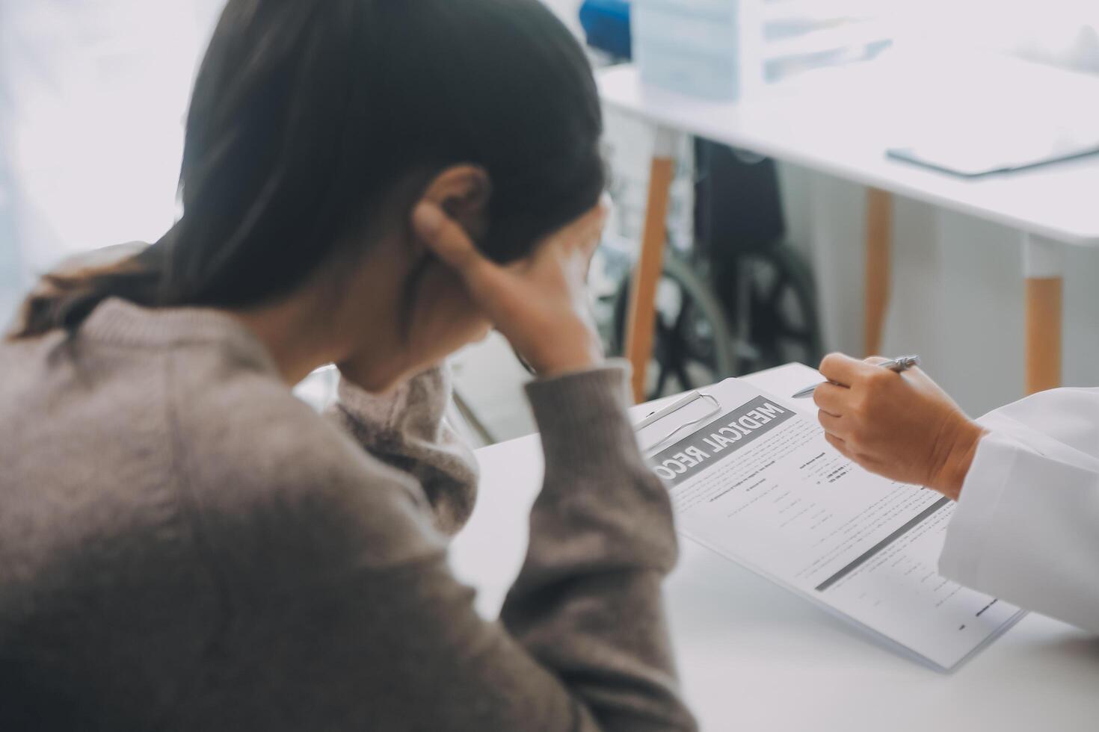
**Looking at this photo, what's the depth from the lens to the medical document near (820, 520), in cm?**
Around 114.8 cm.

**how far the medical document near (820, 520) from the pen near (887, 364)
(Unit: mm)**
The distance is about 116 mm.

